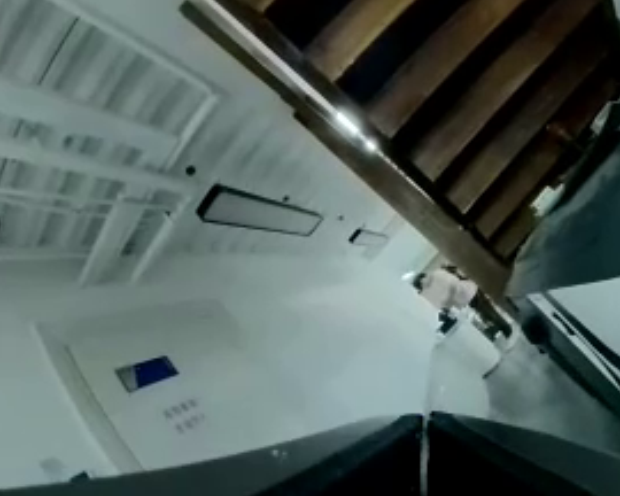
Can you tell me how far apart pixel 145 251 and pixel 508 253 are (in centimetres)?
192.3

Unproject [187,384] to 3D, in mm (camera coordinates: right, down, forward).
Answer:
(-600, 631, 1633)

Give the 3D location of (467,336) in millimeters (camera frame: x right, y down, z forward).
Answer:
(1886, 1122, 3881)

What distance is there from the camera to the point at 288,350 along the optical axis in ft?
7.770

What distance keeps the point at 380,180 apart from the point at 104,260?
4.557 feet

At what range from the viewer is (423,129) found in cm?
123.7

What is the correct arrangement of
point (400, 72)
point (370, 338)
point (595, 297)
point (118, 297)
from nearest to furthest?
1. point (595, 297)
2. point (400, 72)
3. point (118, 297)
4. point (370, 338)

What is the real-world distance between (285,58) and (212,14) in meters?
0.496

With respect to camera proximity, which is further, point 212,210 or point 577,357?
point 212,210

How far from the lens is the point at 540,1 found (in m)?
0.981

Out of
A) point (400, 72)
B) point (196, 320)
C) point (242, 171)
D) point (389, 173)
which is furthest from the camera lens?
point (242, 171)

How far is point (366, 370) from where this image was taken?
107.53 inches

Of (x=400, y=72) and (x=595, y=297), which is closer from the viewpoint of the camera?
(x=595, y=297)

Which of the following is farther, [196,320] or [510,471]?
[196,320]

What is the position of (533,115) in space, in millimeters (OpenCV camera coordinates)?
(961, -609, 1257)

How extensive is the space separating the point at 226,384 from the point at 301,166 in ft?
5.488

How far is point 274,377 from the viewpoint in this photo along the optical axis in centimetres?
205.8

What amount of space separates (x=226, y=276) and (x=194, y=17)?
1838 millimetres

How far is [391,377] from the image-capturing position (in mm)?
2885

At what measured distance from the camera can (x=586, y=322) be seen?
43.0 cm

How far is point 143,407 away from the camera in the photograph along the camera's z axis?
1.388m

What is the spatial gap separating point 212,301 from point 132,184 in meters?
1.018

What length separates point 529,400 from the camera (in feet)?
7.336
